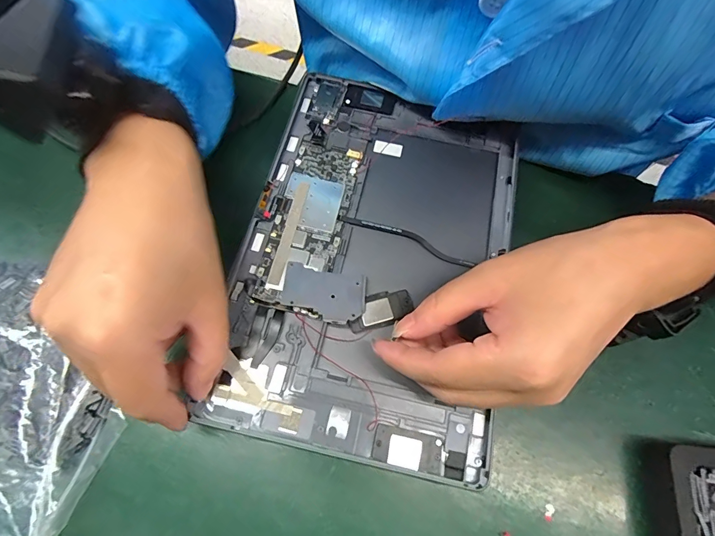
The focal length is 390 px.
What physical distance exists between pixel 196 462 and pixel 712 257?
289 mm

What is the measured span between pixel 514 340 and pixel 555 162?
0.19m

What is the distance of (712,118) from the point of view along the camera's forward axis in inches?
9.02

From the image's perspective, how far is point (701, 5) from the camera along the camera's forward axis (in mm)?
178

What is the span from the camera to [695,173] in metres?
0.24

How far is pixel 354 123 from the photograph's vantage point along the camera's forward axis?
287 mm

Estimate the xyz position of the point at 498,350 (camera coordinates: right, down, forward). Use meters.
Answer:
(0.060, 0.035, 0.163)

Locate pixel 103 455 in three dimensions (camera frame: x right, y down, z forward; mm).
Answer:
(-142, 105, 216)

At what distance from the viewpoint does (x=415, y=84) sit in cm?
26.0

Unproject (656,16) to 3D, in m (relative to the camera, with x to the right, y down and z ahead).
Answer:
(0.143, -0.120, 0.185)

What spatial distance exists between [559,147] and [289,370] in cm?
25.1

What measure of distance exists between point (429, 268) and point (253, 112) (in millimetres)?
191

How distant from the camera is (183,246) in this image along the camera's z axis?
174mm

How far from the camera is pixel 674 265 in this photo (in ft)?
0.60

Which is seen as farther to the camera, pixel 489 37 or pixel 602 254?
pixel 489 37

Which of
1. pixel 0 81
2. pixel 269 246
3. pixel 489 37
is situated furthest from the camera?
pixel 269 246

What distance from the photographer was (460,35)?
0.24 meters

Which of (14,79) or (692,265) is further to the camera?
(692,265)

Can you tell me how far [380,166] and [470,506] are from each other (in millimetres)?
220

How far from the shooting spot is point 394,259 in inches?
9.81

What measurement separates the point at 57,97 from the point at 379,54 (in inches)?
7.19

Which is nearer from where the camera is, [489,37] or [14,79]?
[14,79]

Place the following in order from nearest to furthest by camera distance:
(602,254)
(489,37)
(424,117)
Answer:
1. (602,254)
2. (489,37)
3. (424,117)
